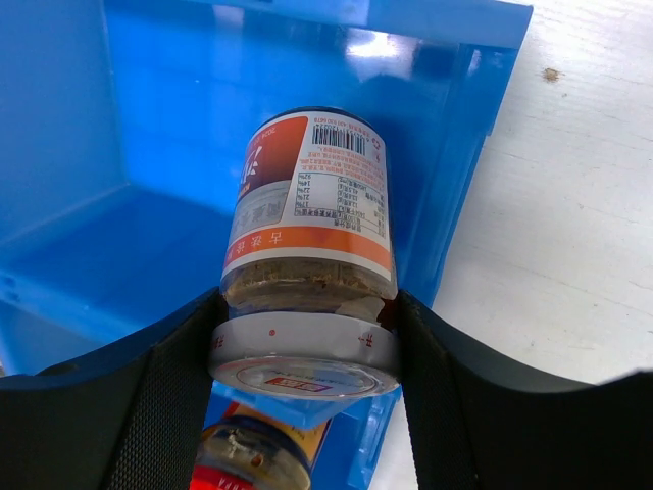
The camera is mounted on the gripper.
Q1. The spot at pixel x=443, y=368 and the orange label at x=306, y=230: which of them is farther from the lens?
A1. I'd go with the orange label at x=306, y=230.

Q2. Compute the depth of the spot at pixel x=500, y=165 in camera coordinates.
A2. The camera is 0.199 m from the spot at pixel x=500, y=165.

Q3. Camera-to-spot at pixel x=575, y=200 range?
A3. I'd say 0.195 m.

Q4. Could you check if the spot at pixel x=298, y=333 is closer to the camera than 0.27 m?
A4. yes

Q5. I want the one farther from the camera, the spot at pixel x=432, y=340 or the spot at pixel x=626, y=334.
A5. Farther: the spot at pixel x=626, y=334

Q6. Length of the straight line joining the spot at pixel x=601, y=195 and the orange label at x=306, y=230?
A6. My estimate is 0.154 m.

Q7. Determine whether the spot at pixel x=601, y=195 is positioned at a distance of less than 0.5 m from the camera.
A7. yes

